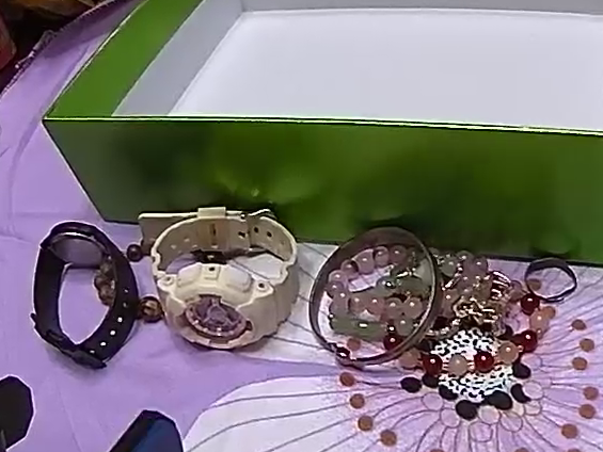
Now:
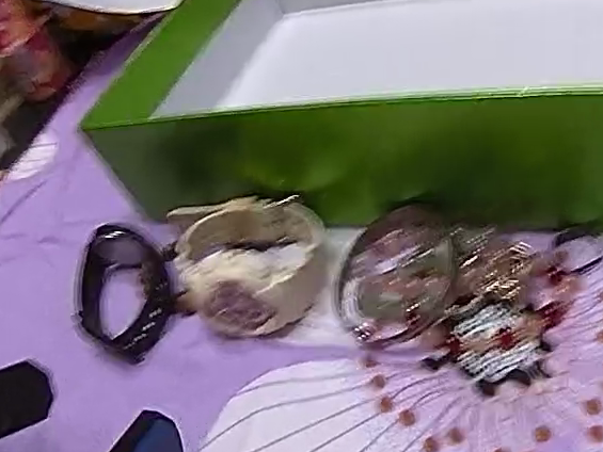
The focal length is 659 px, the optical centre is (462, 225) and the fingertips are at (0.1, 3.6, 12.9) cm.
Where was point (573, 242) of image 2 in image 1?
[545, 271]
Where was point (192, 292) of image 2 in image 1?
[162, 300]
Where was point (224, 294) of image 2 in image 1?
[201, 306]
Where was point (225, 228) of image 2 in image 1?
[196, 236]
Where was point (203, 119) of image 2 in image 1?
[173, 122]
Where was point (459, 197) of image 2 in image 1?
[433, 221]
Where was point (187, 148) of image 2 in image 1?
[151, 149]
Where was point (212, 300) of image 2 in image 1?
[188, 311]
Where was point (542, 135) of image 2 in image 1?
[521, 167]
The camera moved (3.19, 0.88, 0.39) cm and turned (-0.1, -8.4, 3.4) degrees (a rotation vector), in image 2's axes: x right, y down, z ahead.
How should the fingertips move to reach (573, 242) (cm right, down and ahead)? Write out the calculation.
Match in image 1: (545, 271)
Lens distortion: small
Corrected for the turn = (545, 271) rotated by (0.1, 8.4, -3.4) degrees = (648, 263)
Parallax in x = 648 - 573 = 75 px
Pixels from centre = 648 - 462 = 186 px
Depth = (focal length × move right - pixels from centre × move ahead) / parallax = (659 × 3.19 - 186 × 0.39) / 75 = (2102.21 - 72.54) / 75 = 2029.67 / 75 = 27.1 cm
Right of the camera = (x - centre x) × depth / focal length = (573 - 462) × 27.1 / 659 = 4.6 cm
Down from the camera = (y - centre y) × depth / focal length = (242 - 225) × 27.1 / 659 = 0.7 cm
Offset = (right, down, depth) - fingertips = (4.6, 0.7, 27.1) - (0.1, 3.6, 12.9) = (4.5, -2.9, 14.2) cm
Would the fingertips close on that exact spot? no
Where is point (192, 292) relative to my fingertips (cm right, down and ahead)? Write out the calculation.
Match in image 1: (162, 300)
Lens distortion: large, but it has little effect on this depth
Corrected for the turn = (162, 300) rotated by (0.1, 8.4, -3.4) degrees = (277, 309)
Parallax in x = 277 - 192 = 85 px
Pixels from centre = 277 - 462 = -185 px
Depth = (focal length × move right - pixels from centre × move ahead) / parallax = (659 × 3.19 - (-185) × 0.39) / 85 = (2102.21 - (-72.15)) / 85 = 2174.36 / 85 = 25.6 cm
Right of the camera ≈ -11.1 cm
Down from the camera ≈ 2.8 cm
Offset = (right, down, depth) - fingertips = (-11.1, 2.8, 25.6) - (0.1, 3.6, 12.9) = (-11.2, -0.8, 12.7) cm
Would the fingertips close on that exact spot? no
